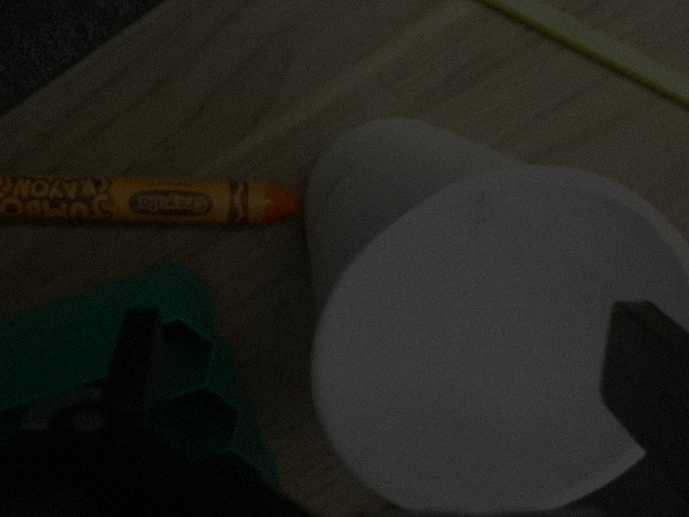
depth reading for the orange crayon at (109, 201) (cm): 26.2
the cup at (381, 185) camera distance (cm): 21.0
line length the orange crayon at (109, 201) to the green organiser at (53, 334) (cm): 4.8
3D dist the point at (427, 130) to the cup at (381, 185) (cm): 6.6
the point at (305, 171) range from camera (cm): 29.3
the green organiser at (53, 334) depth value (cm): 26.3
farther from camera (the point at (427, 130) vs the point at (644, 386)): point at (427, 130)
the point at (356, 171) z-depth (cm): 23.6
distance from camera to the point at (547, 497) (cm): 20.0
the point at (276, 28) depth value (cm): 27.1
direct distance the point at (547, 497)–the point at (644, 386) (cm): 5.6
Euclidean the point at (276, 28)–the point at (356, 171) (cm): 6.8
